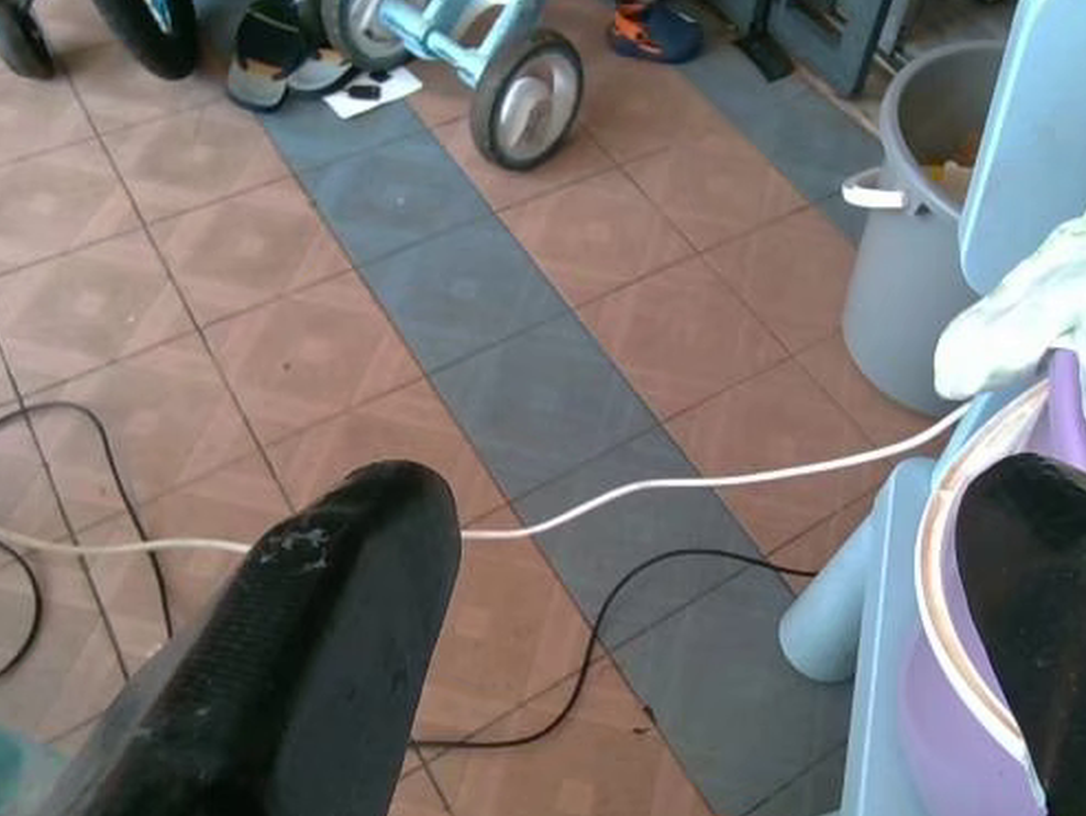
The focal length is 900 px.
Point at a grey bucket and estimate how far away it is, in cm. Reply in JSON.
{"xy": [906, 291], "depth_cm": 93.1}
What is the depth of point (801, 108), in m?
1.292
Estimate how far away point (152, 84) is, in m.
1.208
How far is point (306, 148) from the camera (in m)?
1.176
